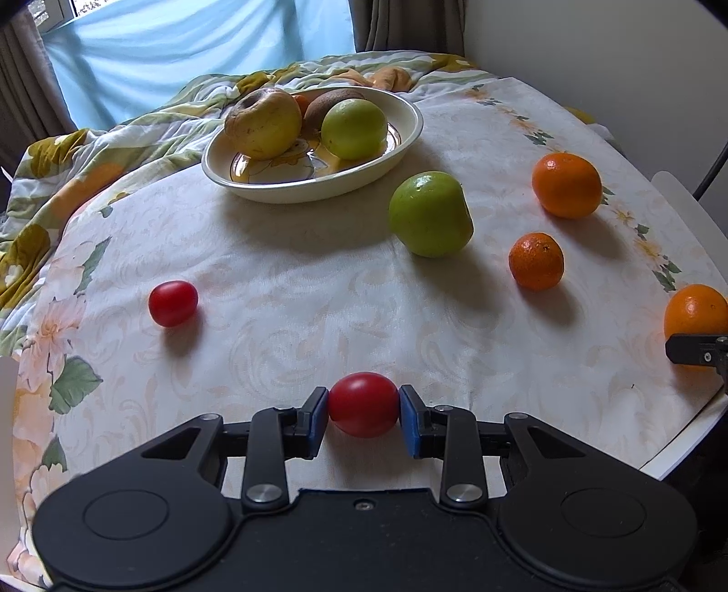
Given the spot at pixel <525, 135> and the spot at pixel <98, 431>, the farther one from the lens is the spot at pixel <525, 135>.
In this image, the depth of the spot at pixel <506, 435> is roughly four inches.
From the camera's viewpoint, the closer of the spot at pixel <280, 235> and the spot at pixel <572, 404> is the spot at pixel <572, 404>.
The distance from the camera to the spot at pixel <650, 300> is seven inches.
The estimated depth of the spot at pixel <201, 401> from the camera is seven inches.
